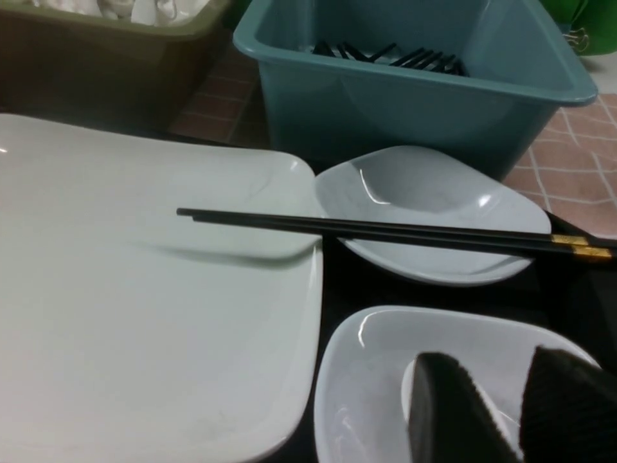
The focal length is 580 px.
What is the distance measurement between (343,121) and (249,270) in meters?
0.13

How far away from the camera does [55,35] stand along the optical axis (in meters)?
0.38

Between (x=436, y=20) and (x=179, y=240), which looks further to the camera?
(x=436, y=20)

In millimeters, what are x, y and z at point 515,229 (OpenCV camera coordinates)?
(126, -1, 363)

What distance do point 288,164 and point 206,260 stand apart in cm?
8.9

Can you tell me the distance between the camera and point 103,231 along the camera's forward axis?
1.128ft

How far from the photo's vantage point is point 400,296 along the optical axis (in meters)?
0.33

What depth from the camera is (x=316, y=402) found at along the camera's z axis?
0.23 meters

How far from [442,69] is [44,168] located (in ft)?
1.26

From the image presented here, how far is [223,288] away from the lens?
1.050 feet

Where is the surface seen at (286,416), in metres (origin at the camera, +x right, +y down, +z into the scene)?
(-0.009, 0.075, 0.236)

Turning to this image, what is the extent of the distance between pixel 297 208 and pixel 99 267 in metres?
0.12

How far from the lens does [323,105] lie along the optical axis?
39.0cm

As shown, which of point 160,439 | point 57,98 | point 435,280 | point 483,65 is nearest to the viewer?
point 160,439

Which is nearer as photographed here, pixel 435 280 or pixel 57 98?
pixel 435 280

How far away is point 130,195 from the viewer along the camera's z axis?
1.225 ft

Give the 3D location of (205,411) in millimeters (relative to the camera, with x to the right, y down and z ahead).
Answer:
(-46, 80, 257)

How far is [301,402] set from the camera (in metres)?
0.24

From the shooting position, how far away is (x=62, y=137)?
15.06 inches

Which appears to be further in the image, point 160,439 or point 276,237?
point 276,237

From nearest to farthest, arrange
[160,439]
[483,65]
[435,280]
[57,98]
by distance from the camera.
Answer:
[160,439] → [435,280] → [57,98] → [483,65]

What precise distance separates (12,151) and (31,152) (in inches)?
0.45

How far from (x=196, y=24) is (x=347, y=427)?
0.27 metres
